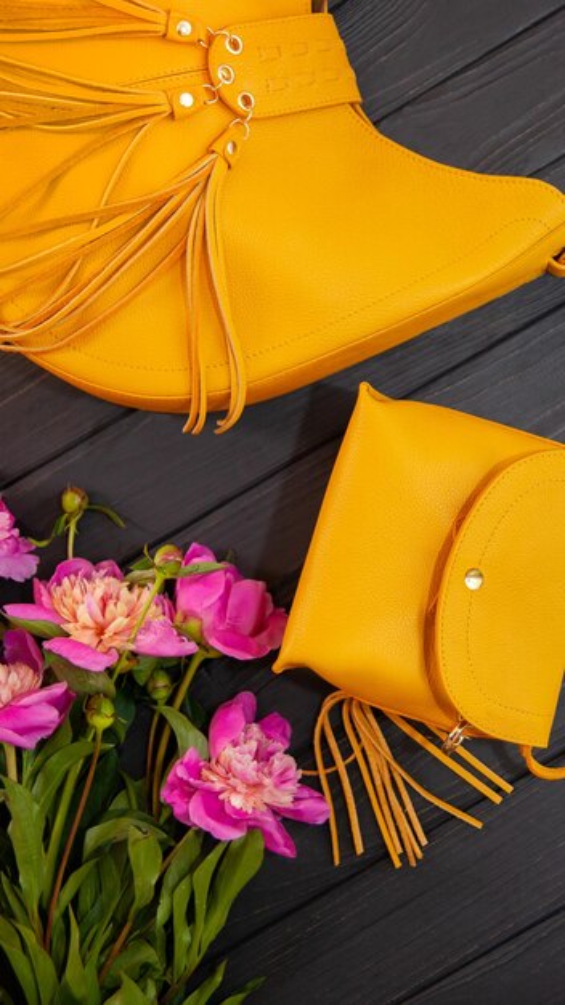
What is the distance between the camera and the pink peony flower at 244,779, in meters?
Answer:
Approximately 1.150 metres.
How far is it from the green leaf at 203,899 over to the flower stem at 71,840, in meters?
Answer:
Approximately 0.100 metres.
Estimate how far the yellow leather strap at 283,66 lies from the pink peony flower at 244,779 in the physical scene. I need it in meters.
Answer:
Approximately 0.470 metres.
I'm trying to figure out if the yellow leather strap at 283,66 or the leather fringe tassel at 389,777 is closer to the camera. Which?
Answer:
The yellow leather strap.
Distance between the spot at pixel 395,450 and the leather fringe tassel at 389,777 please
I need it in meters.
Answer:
Approximately 0.260 metres.
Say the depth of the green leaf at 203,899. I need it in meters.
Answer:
Approximately 1.175 metres.
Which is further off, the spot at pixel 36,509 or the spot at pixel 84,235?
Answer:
The spot at pixel 36,509.
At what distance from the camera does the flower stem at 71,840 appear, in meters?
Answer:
Approximately 1.161 metres.
